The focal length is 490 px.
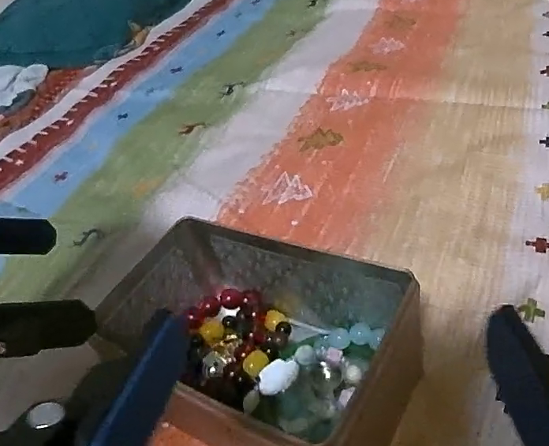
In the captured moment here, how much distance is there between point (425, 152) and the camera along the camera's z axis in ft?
1.203

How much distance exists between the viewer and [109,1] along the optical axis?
757 mm

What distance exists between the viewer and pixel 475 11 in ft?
1.768

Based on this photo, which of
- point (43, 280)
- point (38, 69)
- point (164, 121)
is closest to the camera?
point (43, 280)

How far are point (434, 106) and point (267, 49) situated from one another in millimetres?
264

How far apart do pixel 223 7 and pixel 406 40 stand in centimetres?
40.1

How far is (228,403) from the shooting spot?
248mm

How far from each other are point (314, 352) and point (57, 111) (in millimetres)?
557

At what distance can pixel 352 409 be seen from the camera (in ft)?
0.536

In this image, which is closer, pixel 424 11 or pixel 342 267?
pixel 342 267

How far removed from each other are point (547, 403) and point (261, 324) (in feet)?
0.694

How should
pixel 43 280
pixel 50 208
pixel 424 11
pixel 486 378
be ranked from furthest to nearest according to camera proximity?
pixel 424 11, pixel 50 208, pixel 43 280, pixel 486 378

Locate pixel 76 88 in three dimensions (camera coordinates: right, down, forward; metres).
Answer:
(-0.308, -0.198, 0.677)

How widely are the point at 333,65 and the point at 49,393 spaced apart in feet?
1.390

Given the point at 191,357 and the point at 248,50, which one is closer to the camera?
the point at 191,357

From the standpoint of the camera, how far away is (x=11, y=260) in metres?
0.392

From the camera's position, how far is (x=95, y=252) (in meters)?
0.369

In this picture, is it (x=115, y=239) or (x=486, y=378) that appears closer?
(x=486, y=378)

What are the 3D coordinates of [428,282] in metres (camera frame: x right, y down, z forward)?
(0.090, 0.036, 0.275)

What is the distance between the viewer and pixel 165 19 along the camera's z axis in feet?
2.678

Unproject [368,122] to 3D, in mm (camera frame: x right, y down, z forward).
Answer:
(82, -88, 415)

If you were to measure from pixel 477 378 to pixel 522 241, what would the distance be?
0.103 m

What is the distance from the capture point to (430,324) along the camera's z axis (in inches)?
9.99
